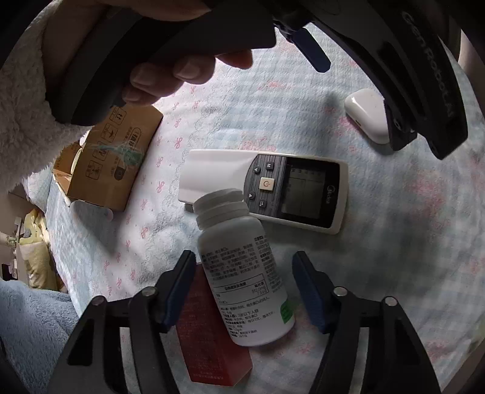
the white pill bottle breadth (inches): 1.7
more distant: the red box located at (209, 330) or the white remote: white remote
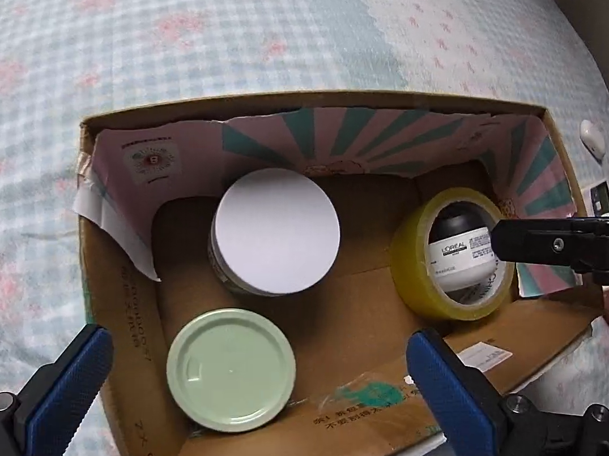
the white-lidded round jar breadth (inches): 2.7
more distant: the white-lidded round jar or the open brown cardboard box: open brown cardboard box
